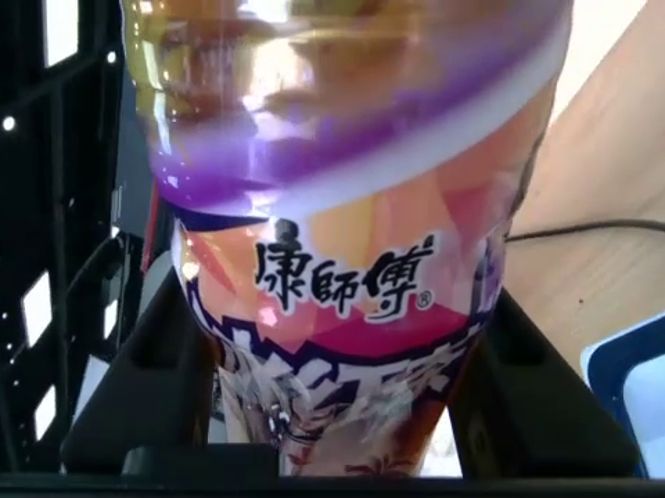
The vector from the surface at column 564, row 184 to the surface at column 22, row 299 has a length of 148.6 in.
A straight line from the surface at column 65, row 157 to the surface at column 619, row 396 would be 149.6 in long.
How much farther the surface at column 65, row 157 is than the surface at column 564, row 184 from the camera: 112.5 in.
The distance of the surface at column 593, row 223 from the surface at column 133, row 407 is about 14.4 in.
